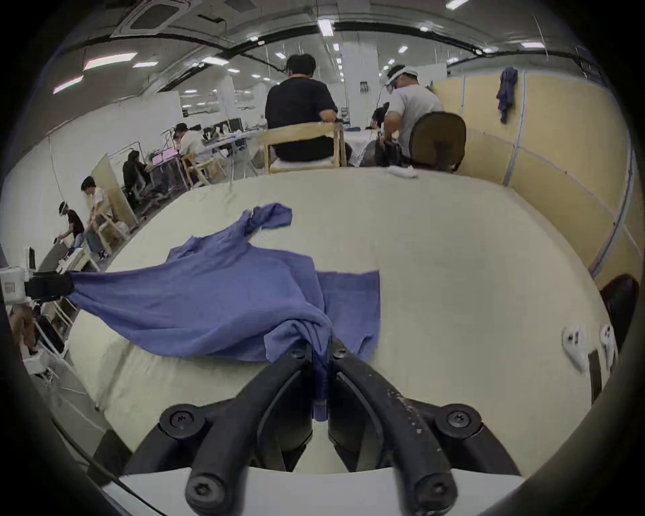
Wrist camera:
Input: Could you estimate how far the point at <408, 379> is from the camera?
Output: Looks like 0.203 m.
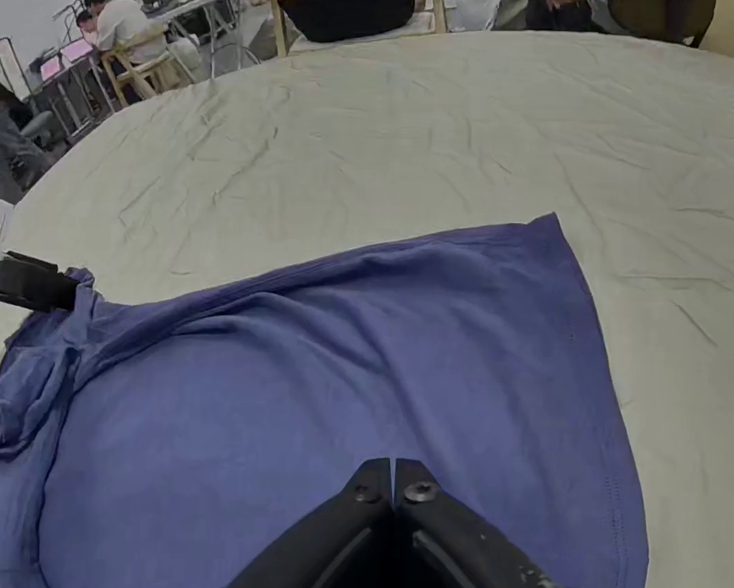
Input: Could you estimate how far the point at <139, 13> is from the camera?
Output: Looks like 2.180 m.
